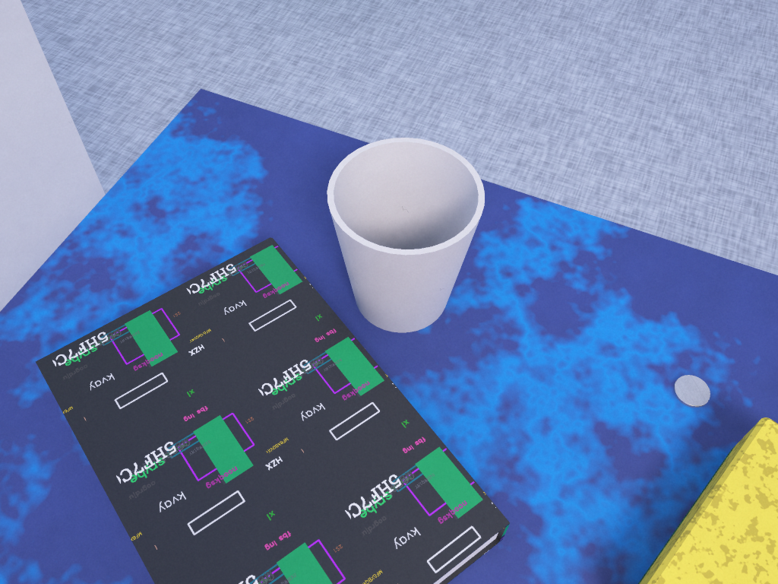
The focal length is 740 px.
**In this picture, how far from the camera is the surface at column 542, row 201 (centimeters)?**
45.6 cm

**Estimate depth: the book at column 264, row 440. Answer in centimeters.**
33.7 cm

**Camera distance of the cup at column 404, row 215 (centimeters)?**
40.2 cm

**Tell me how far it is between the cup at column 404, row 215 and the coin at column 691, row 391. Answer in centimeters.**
17.4 cm

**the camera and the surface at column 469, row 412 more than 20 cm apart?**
yes

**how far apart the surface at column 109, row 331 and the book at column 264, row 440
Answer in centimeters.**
10.1 cm

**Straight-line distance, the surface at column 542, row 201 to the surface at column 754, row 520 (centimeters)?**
21.9 cm

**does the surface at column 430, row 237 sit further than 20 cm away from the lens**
yes

